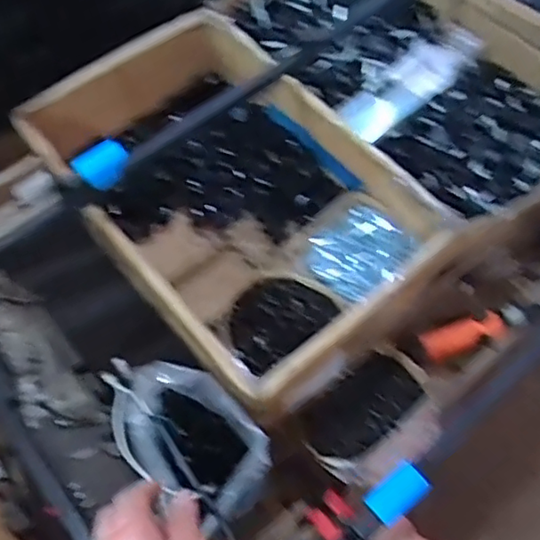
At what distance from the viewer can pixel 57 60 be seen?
1.736 meters

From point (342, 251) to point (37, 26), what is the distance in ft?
4.171

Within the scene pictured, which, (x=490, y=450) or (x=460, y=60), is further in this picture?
(x=490, y=450)

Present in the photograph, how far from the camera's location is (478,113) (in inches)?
39.11

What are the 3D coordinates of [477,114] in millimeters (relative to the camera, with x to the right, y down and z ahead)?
(342, -257, 994)

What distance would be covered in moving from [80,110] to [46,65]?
0.958 metres

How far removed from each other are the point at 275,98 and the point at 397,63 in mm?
259

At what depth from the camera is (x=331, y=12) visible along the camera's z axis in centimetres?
110.6

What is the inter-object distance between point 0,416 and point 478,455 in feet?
4.517

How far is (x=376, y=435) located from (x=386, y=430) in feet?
0.047

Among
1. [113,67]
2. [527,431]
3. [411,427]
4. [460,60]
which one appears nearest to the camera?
[411,427]

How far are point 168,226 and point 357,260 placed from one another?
0.304 m

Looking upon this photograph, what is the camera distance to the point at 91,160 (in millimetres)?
715

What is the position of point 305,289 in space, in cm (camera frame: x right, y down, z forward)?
(4.8, 2.6, 82.7)

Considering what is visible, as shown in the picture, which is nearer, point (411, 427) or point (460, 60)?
point (411, 427)

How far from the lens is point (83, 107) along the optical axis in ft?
2.989

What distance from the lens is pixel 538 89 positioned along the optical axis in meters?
0.987

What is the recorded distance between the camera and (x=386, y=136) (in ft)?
3.249

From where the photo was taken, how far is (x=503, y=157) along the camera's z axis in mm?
941

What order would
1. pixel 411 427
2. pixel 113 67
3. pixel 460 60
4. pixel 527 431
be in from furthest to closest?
1. pixel 527 431
2. pixel 460 60
3. pixel 113 67
4. pixel 411 427

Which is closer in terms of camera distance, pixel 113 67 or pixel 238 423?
pixel 238 423

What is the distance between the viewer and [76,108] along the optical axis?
35.59 inches

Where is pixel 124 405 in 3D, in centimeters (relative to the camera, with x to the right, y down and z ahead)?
(-16.0, 14.9, 68.6)
